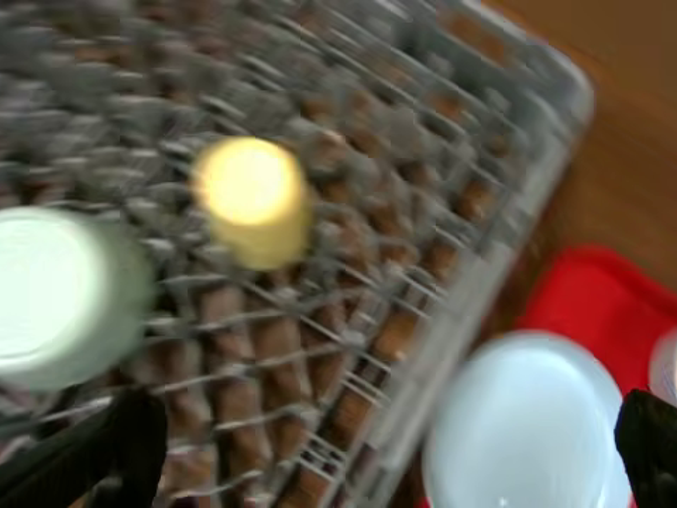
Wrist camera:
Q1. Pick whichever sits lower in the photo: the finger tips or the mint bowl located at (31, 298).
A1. The finger tips.

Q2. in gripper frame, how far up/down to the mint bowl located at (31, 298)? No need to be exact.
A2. Down: 6 centimetres.

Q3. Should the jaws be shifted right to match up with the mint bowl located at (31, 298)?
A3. No.

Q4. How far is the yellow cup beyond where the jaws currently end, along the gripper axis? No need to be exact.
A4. 19 centimetres.

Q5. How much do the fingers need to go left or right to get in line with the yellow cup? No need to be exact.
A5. Left: 8 centimetres.

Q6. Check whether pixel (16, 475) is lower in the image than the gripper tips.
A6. Yes.

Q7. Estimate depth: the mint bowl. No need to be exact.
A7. 25 centimetres.

